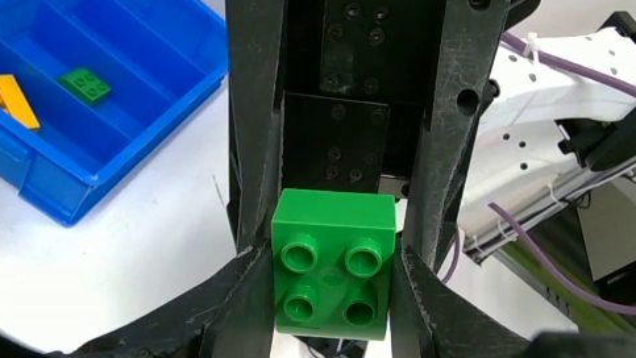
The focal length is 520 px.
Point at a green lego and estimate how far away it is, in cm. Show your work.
Pixel: (332, 255)
Opposite edges: (328, 337), (335, 192)
Apparent size = sqrt((335 - 328)^2 + (337 - 192)^2) = 145 px
Actual size ≈ 4.0 cm
Depth = focal length * actual size / apparent size = 520 * 4.0 / 145 = 14.3 cm
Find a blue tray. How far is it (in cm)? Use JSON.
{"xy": [9, 170], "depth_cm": 46.0}
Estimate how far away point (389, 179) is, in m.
0.210
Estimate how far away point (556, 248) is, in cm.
340.4
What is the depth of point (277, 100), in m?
0.170
